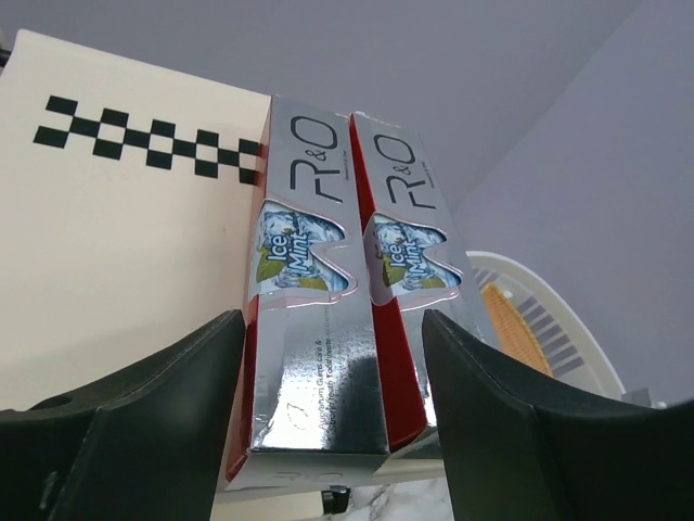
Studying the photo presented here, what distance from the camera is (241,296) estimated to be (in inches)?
7.86

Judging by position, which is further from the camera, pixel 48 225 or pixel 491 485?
pixel 48 225

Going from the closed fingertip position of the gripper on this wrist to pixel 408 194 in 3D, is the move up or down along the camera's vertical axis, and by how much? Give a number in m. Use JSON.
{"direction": "up", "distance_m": 0.056}

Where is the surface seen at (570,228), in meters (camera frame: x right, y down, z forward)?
(0.405, -0.068, 0.774)

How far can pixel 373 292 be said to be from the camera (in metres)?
0.186

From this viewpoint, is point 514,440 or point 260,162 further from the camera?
point 260,162

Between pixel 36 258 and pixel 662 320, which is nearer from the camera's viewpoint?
pixel 36 258

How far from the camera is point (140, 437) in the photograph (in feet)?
0.256

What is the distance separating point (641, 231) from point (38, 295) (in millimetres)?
789

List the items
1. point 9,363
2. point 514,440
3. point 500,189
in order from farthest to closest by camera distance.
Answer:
point 500,189
point 9,363
point 514,440

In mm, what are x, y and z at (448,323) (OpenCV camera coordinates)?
(28, 17, 122)

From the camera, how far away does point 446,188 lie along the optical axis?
0.875 metres

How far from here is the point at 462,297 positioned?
19.3 centimetres

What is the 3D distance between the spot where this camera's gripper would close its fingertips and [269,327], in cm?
2.2

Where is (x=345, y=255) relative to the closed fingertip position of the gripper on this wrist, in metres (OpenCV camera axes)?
(0.004, -0.023, 0.031)

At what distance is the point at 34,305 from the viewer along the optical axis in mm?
161

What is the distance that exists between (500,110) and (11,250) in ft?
2.354

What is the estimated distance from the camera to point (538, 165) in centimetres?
80.3

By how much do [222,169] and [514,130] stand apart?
0.690m

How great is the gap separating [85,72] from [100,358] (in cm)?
17.3

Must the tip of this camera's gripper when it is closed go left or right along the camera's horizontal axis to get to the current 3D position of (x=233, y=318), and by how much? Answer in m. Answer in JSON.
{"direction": "left", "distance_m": 0.031}

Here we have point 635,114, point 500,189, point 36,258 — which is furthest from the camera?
point 500,189

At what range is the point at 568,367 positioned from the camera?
30.10 inches

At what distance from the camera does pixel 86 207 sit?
0.637 ft

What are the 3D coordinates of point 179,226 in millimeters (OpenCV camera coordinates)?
(-84, -19, 209)

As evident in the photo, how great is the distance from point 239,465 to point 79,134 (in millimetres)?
186

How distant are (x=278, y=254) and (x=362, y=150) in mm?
98
